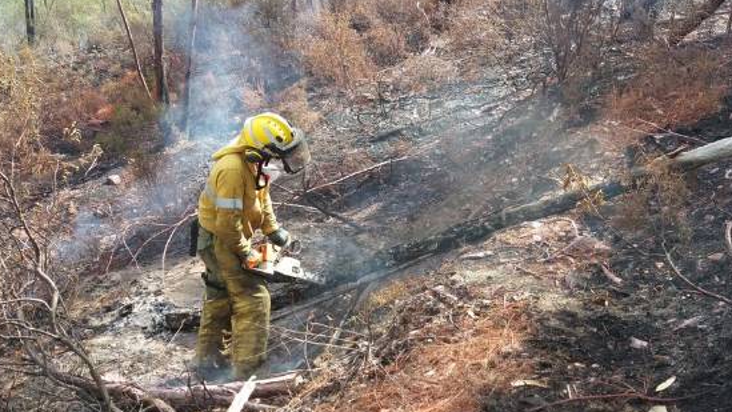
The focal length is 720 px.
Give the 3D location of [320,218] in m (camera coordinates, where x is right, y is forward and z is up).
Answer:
(-0.44, 7.21, -0.12)

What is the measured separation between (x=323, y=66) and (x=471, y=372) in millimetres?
7448

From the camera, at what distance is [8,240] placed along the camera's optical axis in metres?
5.91

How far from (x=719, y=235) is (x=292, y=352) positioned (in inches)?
120

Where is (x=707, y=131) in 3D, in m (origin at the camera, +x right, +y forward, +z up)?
(2.99, 6.13, 0.65)

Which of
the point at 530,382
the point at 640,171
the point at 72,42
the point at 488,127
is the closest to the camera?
the point at 530,382

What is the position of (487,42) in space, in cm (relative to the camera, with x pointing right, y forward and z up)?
(165, 968, 223)

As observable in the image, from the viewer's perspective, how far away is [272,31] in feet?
41.8

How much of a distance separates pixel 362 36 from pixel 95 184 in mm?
4607

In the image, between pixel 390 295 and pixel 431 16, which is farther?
pixel 431 16

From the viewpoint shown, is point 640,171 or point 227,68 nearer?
point 640,171

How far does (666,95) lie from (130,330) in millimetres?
5232

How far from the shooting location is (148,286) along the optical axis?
653 cm

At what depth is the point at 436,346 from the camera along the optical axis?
164 inches

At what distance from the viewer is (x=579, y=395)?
11.5 ft

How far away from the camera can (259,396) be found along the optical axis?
4.43 meters

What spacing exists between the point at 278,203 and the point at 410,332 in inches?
108

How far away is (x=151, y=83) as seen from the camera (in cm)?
1205

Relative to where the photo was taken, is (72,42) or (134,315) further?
(72,42)

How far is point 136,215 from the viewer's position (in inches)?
328

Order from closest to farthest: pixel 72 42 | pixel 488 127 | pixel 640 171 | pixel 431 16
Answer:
pixel 640 171
pixel 488 127
pixel 431 16
pixel 72 42

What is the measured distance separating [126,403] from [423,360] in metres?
1.80

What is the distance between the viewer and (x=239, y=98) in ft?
35.7
